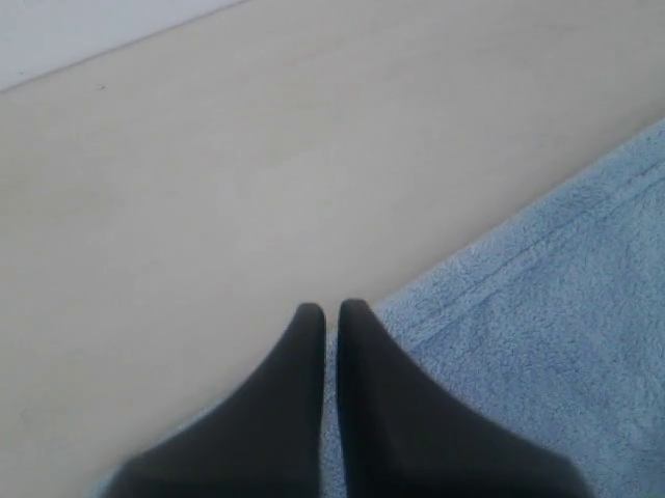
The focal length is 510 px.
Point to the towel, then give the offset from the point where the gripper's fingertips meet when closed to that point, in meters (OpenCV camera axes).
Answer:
(561, 301), offset (0.095, 0.000, 0.095)

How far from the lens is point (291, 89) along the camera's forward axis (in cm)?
28.4

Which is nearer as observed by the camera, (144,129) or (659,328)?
(659,328)

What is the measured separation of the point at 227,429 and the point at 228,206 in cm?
20.3

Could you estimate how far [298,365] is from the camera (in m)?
0.085

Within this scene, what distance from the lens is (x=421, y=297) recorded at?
0.726 ft

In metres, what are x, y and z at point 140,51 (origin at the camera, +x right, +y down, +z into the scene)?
(-0.115, -0.106, 0.312)

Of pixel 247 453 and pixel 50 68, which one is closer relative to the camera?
pixel 247 453

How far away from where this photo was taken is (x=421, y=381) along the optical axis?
0.081 meters

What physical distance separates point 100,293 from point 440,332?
0.163m

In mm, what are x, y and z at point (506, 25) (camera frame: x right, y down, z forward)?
(95, -109, 280)

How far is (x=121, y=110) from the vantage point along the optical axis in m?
0.296

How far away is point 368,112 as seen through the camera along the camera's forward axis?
271mm

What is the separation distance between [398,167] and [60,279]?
0.583 ft

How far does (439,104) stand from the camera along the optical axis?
26.6 centimetres

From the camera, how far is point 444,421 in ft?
0.221
